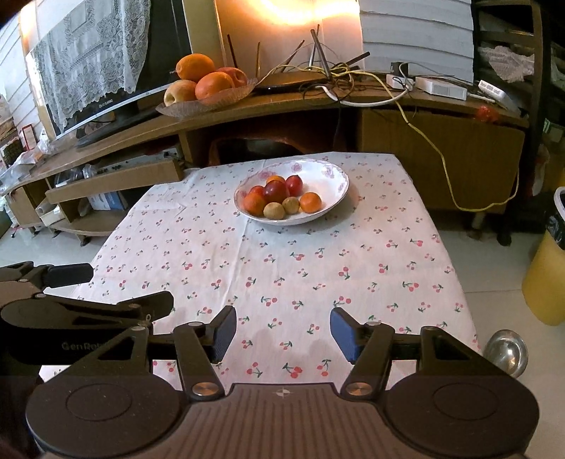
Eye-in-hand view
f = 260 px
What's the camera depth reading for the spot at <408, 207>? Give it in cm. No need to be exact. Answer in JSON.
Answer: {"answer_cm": 37}
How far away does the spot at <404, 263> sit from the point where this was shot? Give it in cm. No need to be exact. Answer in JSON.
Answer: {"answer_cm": 29}
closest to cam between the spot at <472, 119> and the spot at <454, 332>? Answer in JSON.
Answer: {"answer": "spot at <454, 332>"}
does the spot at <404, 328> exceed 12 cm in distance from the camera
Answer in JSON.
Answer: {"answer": true}
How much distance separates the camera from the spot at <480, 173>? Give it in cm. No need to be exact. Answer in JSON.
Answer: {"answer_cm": 48}
